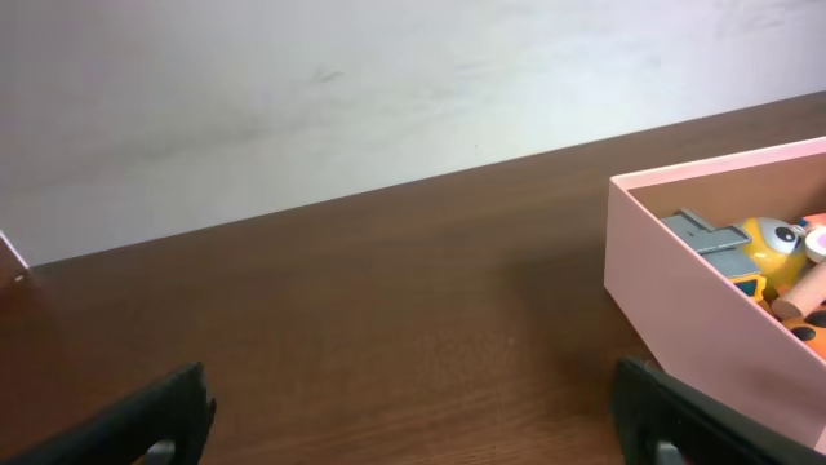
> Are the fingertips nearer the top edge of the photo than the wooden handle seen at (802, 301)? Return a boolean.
False.
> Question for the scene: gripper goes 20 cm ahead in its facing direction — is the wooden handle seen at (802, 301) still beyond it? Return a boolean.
false
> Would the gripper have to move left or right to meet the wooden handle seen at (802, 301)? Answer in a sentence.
Aligning the TCP with the wooden handle seen at (802, 301) requires a shift to the right.
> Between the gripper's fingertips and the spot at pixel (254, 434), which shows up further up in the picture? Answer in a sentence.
The gripper's fingertips are further up in the picture.
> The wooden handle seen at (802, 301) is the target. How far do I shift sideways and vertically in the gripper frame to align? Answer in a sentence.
In the gripper frame, pointing the fingers straight at the wooden handle seen at (802, 301) calls for a shift of 22.3 cm to the right and 6.8 cm down.
